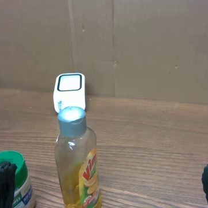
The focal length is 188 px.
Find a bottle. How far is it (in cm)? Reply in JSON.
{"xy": [76, 162], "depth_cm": 21.4}
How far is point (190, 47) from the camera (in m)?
0.528
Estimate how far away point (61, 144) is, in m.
0.215
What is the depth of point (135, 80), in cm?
61.7
